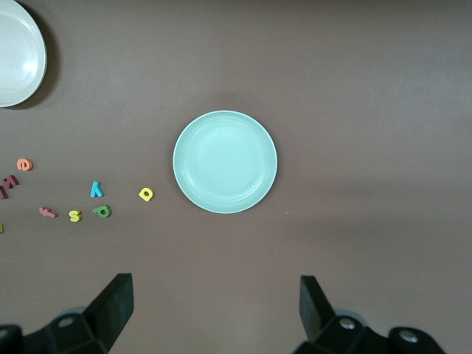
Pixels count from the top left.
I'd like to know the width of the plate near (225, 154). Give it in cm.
Something like 19.7 centimetres.

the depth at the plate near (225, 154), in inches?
It's roughly 22.1 inches from the lens.

